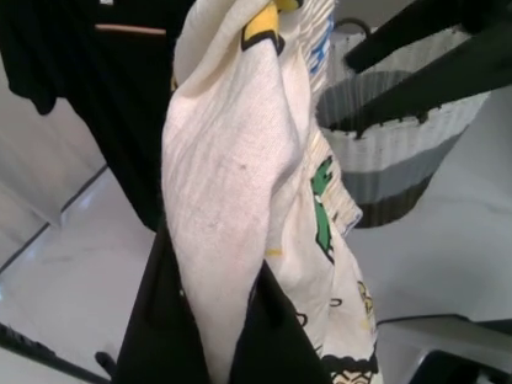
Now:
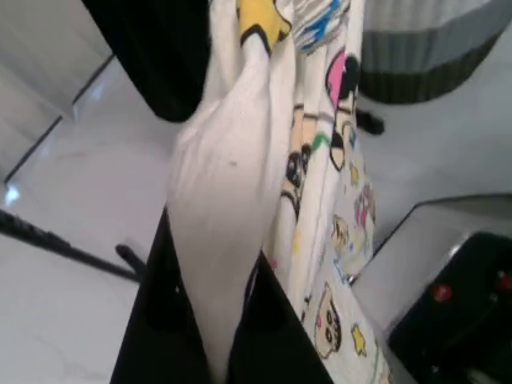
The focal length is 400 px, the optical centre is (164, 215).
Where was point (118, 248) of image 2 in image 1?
[98, 355]
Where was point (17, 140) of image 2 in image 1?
[5, 243]
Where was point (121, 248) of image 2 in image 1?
[100, 355]
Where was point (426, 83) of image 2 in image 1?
[377, 211]
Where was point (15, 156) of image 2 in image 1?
[1, 259]
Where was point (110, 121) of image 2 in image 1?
[96, 229]
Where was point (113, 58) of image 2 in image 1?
[105, 170]
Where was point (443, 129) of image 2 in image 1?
[397, 251]
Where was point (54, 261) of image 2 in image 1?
[31, 368]
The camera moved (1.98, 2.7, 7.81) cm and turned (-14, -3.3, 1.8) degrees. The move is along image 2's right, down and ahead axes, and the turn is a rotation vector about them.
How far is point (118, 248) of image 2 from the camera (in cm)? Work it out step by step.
Match in image 1: (98, 355)
Lens distortion: small
Without the rotation = (98, 355) rotated by (14, 3.3, -1.8) degrees = (127, 253)
Shift in x = 127 − 118 = 9 px, too small to triangulate
Depth ≈ 124.0 cm
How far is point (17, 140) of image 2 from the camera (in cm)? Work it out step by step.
Match in image 1: (5, 243)
Lens distortion: small
Without the rotation = (5, 243) rotated by (14, 3.3, -1.8) degrees = (29, 150)
Shift in x = 29 − 17 = 12 px
Pixels from centre = 29 − 164 = -135 px
Depth = (focal length × move right − pixels from centre × move ahead) ÷ shift = (400 × 1.98 − (-135) × 7.81) ÷ 12 = (792 − (-1054.35)) ÷ 12 = 1846.35 ÷ 12 = 153.9 cm
